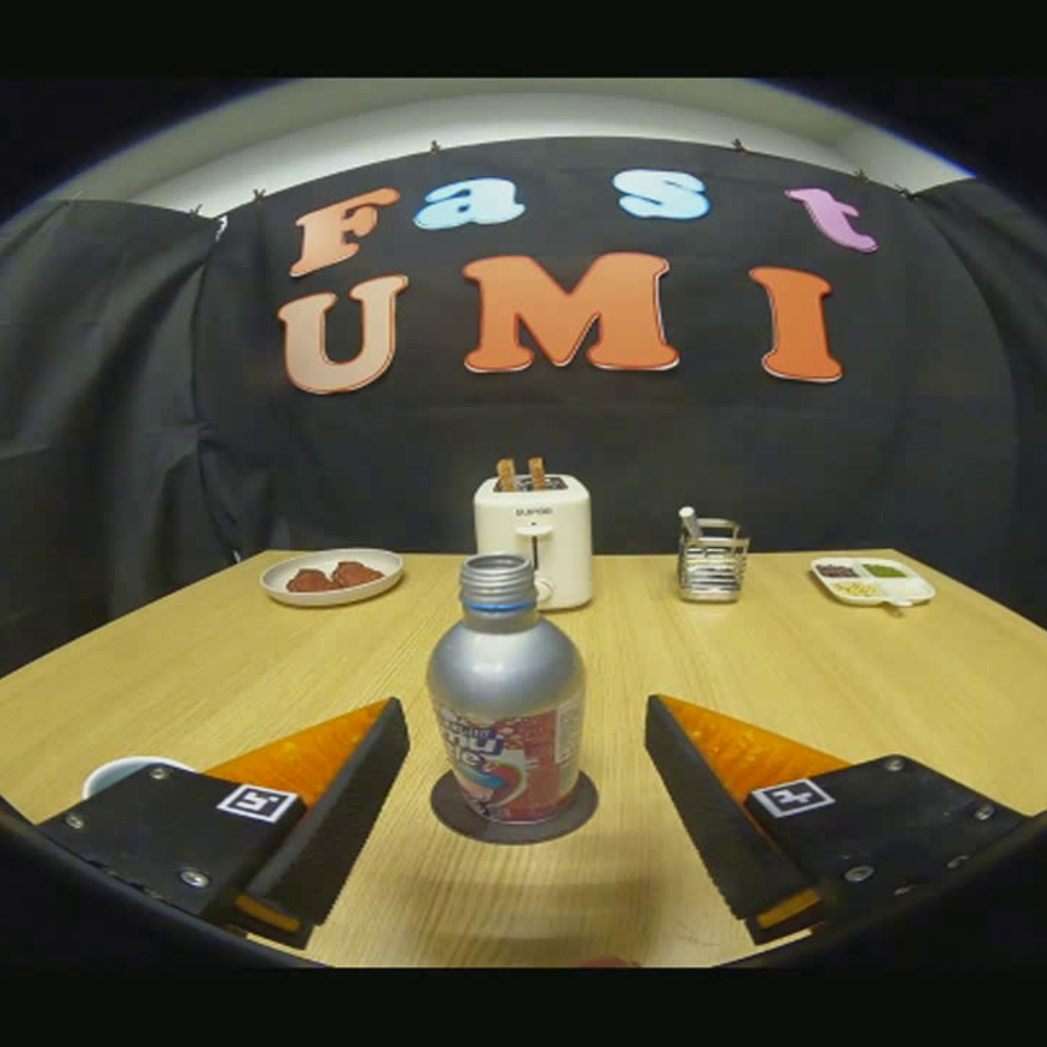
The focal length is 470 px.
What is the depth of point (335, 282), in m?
0.886
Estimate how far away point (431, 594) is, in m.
0.680
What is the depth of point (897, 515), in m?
0.730
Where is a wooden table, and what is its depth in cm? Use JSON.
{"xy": [877, 669], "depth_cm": 35.0}
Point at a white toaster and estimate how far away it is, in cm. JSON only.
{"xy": [534, 538], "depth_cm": 58.8}
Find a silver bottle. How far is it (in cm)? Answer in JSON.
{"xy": [508, 695], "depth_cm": 19.0}
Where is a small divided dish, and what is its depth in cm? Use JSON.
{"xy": [873, 580], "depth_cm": 53.8}
